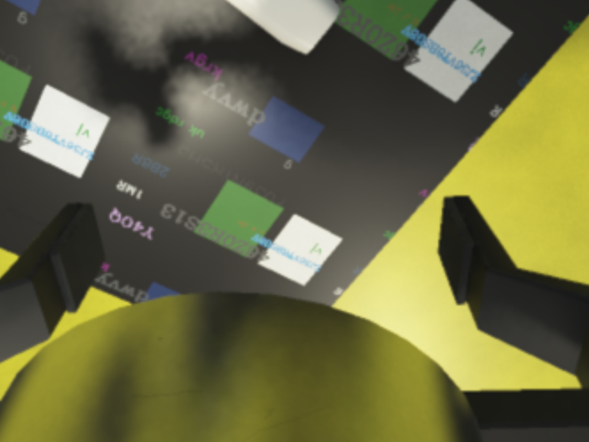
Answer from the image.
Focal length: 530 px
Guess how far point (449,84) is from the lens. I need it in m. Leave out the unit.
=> 0.140
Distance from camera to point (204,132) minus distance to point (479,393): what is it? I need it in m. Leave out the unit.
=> 0.076
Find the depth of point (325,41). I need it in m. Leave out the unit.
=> 0.134
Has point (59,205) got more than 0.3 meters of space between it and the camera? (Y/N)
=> N
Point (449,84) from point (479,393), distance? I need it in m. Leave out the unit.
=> 0.091
